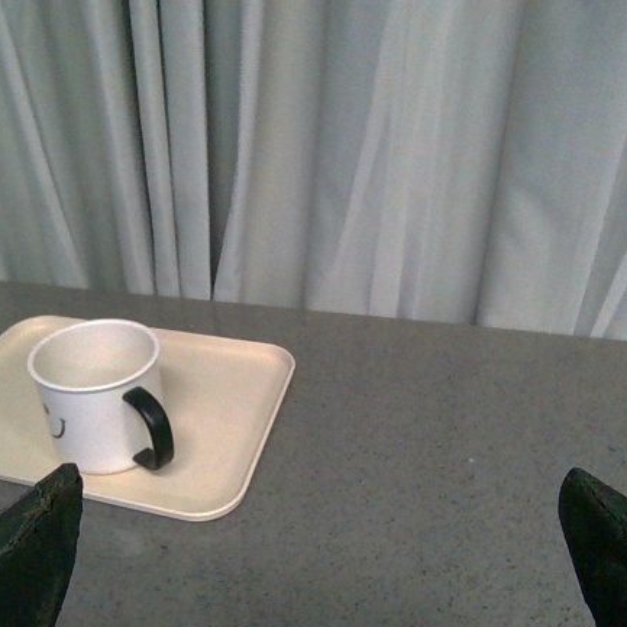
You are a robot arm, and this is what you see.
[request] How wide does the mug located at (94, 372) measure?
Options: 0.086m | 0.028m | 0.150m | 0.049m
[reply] 0.086m
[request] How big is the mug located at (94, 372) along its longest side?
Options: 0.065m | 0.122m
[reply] 0.122m
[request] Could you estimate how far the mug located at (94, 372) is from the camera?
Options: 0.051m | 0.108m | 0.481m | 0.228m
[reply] 0.481m
